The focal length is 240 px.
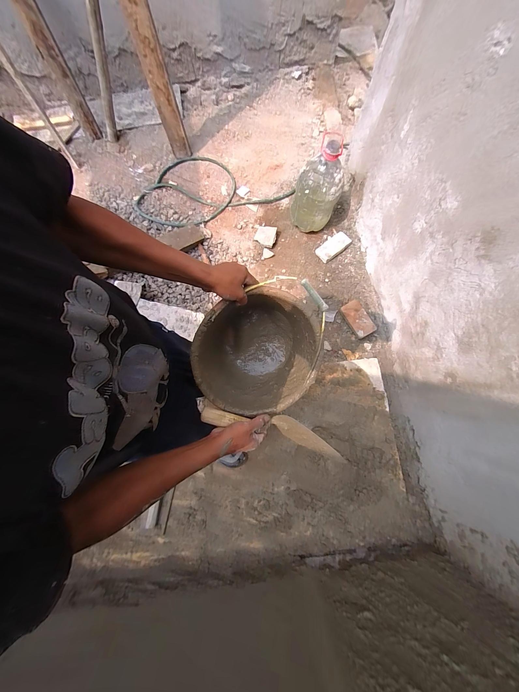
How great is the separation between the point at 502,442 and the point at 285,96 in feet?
6.929

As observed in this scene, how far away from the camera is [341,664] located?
613mm

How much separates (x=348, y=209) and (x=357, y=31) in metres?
1.205

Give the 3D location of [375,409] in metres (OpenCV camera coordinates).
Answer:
(0.578, 0.315, 1.184)

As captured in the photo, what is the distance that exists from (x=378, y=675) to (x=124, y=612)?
86.0 cm

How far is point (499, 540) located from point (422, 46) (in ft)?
4.931

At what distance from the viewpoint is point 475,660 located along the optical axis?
1.892ft

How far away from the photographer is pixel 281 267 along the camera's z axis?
1422mm

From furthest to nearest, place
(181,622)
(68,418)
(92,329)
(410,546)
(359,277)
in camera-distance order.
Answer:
(359,277)
(410,546)
(181,622)
(92,329)
(68,418)

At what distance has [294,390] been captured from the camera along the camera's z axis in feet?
1.766

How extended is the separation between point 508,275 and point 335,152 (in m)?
0.834

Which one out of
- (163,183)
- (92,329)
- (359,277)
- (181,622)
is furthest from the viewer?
(163,183)

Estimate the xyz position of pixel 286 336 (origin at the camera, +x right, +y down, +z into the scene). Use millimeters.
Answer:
(76, -26, 673)

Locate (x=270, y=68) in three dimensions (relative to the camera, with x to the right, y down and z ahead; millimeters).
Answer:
(69, -1703, 1453)

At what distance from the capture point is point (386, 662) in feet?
1.957

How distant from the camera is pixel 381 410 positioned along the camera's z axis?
3.866 feet

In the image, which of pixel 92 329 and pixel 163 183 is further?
pixel 163 183

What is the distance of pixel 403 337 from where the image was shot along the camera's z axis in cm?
105.7

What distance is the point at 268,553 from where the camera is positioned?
103.9 centimetres

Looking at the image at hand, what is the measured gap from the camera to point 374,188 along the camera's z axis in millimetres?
1101

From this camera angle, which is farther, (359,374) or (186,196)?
(186,196)

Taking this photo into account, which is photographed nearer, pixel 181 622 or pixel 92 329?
pixel 92 329

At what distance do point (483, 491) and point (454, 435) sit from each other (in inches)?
6.62
